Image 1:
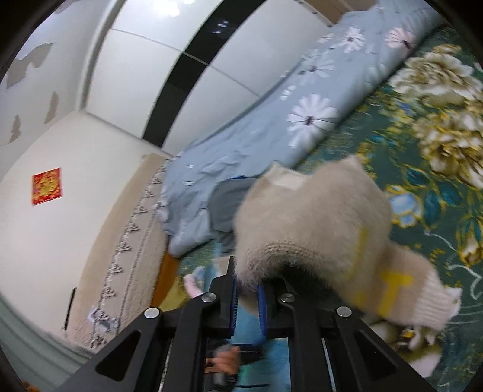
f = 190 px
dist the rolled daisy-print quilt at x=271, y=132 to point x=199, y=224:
58.2 centimeters
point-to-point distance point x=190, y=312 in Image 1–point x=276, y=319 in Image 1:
3.6 centimeters
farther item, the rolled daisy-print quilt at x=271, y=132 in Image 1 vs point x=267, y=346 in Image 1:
the rolled daisy-print quilt at x=271, y=132 in Image 1
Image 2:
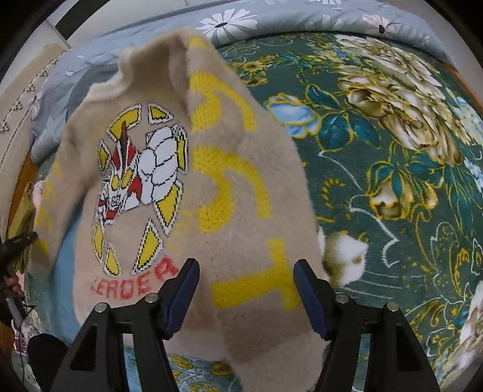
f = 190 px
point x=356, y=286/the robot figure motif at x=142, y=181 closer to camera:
point x=356, y=286
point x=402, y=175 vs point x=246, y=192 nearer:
point x=246, y=192
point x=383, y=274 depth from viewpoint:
12.7 centimeters
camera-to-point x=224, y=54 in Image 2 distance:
29.3 centimeters
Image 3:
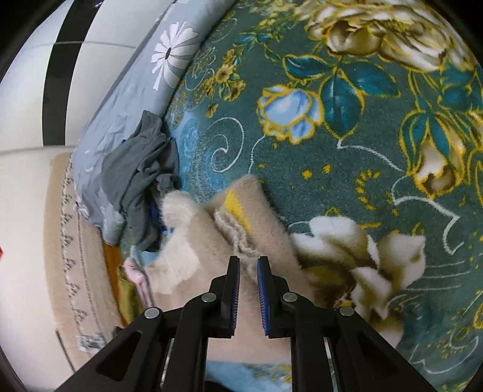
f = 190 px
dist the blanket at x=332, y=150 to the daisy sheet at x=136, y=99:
60.8 centimeters
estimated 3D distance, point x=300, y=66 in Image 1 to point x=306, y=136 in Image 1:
75.5 centimeters
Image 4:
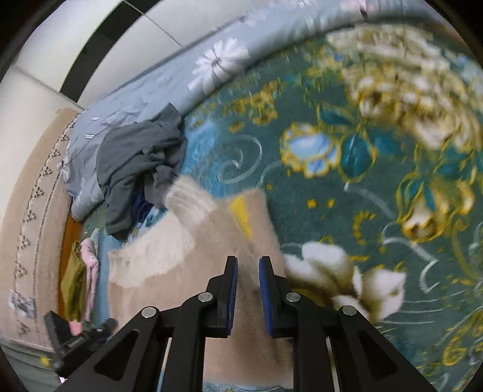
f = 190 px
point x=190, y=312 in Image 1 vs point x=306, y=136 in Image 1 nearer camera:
point x=190, y=312 in Image 1
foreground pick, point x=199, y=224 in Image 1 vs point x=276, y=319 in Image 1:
point x=276, y=319 in Image 1
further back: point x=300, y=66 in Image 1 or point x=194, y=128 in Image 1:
point x=194, y=128 in Image 1
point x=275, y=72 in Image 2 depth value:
23.6 centimeters
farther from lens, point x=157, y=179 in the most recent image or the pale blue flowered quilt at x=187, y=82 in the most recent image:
the pale blue flowered quilt at x=187, y=82 in the most recent image
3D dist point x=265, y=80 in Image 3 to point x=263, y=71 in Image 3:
1.6 centimeters
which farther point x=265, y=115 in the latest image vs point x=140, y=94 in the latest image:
point x=140, y=94 in the latest image
